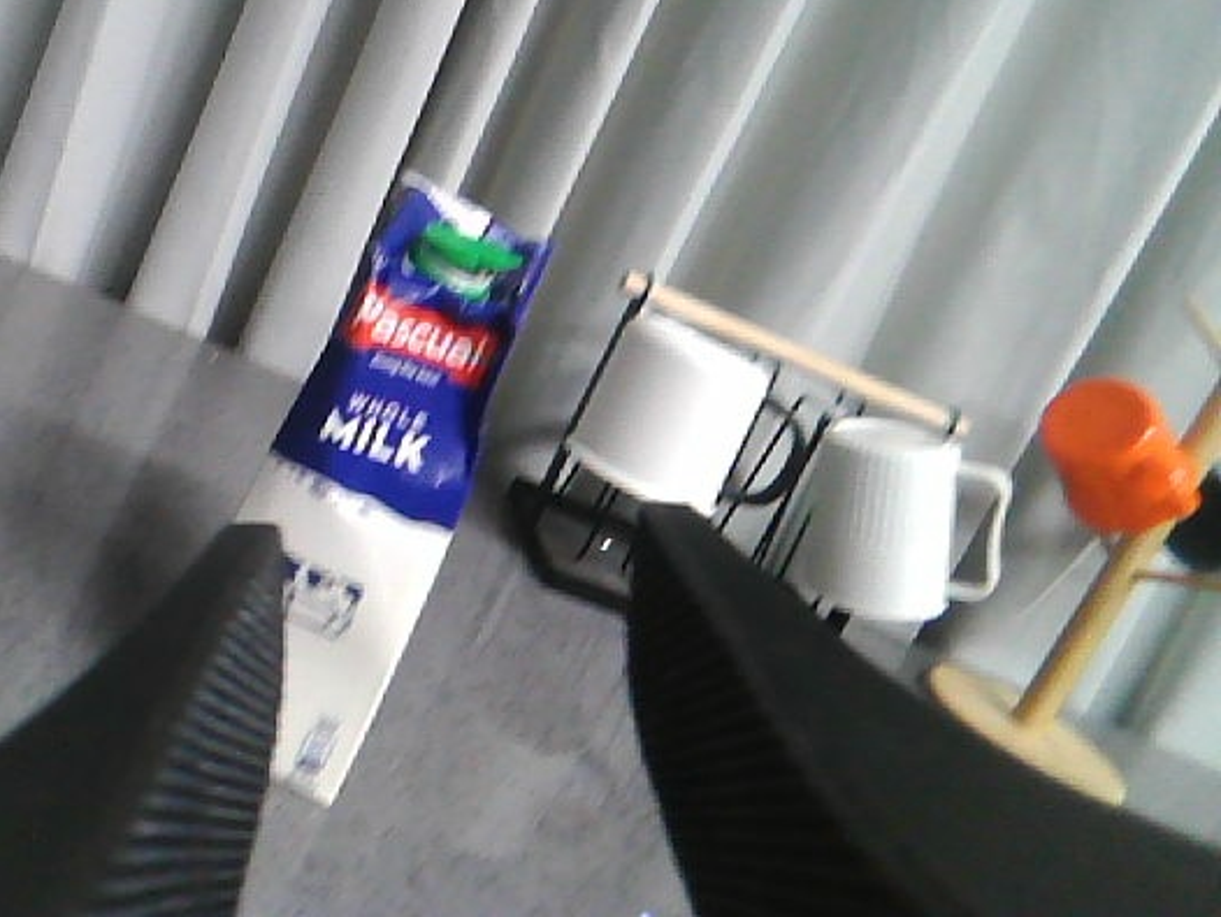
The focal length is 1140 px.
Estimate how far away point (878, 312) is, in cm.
85.7
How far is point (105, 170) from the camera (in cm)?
78.8
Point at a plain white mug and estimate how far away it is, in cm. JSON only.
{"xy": [883, 486], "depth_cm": 66.6}
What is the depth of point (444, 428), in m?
0.378
